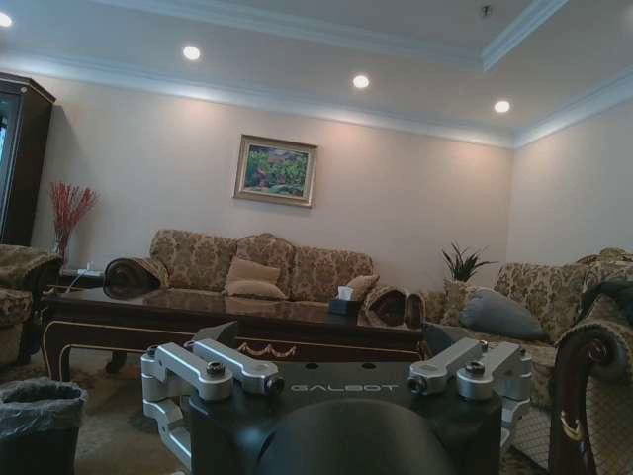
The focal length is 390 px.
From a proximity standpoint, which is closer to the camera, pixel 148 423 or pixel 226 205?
pixel 148 423

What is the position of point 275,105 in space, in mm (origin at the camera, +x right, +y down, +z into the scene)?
(-378, -1412, 4025)

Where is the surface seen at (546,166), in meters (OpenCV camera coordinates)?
(2.348, -0.743, 3.840)

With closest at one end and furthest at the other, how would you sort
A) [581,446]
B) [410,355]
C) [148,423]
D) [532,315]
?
[581,446]
[148,423]
[410,355]
[532,315]

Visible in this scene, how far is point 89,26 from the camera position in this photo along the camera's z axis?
320.4cm

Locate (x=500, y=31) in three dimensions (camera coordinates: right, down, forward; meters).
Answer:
(1.426, -1.582, 2.887)

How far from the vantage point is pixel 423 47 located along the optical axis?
3.147m

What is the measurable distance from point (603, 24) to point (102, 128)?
4.187 meters

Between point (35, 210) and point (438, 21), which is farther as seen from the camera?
point (35, 210)

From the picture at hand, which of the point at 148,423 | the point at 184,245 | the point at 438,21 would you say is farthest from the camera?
the point at 184,245

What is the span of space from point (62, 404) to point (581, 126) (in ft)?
13.873

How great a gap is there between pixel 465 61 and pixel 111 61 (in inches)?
130.11

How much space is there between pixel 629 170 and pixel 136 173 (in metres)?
4.228

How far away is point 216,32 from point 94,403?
277.6 centimetres

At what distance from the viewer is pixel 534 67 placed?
3.115 m

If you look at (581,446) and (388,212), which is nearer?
(581,446)

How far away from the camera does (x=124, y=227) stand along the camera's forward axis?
3728mm

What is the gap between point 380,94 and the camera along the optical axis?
3.876m

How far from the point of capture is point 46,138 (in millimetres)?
3685

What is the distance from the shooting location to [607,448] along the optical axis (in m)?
1.353

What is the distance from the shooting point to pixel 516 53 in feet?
9.697

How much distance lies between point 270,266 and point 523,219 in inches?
106.27

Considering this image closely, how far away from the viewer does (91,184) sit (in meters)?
3.718
